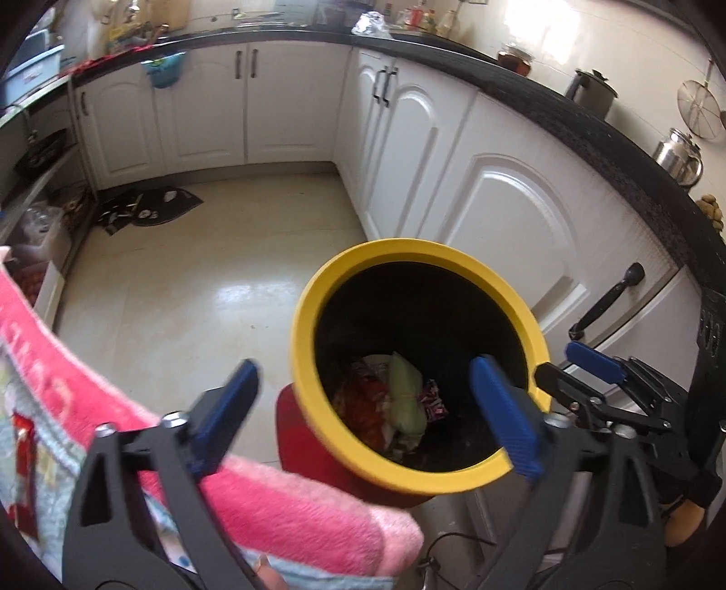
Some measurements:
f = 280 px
[INFO] the pink blanket @ (227, 490) distance to camera: 0.108 m
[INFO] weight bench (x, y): Not visible
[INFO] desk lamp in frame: 0
